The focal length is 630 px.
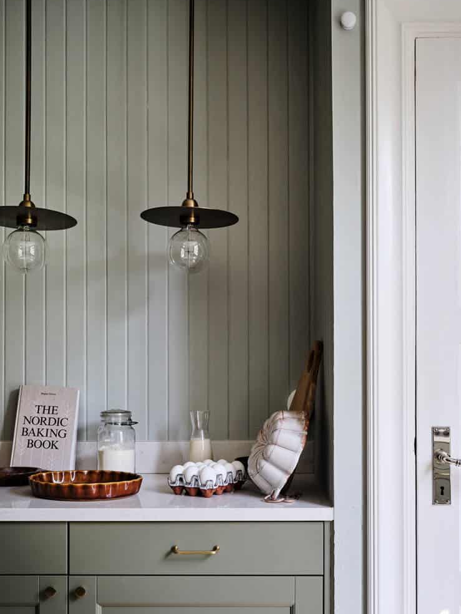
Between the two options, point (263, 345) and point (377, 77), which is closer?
point (377, 77)

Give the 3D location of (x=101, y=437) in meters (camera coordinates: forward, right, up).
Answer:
(2.06, -0.42, -0.43)

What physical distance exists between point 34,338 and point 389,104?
1.36m

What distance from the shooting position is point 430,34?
1678mm

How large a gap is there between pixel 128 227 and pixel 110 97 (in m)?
0.45

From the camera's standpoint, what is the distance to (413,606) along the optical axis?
1521 millimetres

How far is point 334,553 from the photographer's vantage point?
1543mm

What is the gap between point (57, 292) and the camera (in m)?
2.22

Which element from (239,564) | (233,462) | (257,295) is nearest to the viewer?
(239,564)

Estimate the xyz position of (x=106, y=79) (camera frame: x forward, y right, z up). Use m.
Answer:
(2.28, -0.42, 0.77)

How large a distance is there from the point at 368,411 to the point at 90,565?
81 cm

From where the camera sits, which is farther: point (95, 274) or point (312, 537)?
point (95, 274)

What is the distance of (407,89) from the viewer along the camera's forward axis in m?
1.66

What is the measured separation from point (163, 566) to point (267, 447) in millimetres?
410

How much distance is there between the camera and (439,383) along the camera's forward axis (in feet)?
5.20

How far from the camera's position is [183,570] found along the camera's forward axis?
1.57 metres

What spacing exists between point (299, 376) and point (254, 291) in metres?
0.33

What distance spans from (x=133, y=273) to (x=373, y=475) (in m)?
1.09

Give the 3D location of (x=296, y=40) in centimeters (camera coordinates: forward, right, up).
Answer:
(224, 23, 90)

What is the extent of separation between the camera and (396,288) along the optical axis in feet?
5.29

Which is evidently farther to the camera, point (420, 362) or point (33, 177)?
point (33, 177)

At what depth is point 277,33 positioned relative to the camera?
225 cm

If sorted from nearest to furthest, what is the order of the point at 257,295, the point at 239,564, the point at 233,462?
1. the point at 239,564
2. the point at 233,462
3. the point at 257,295
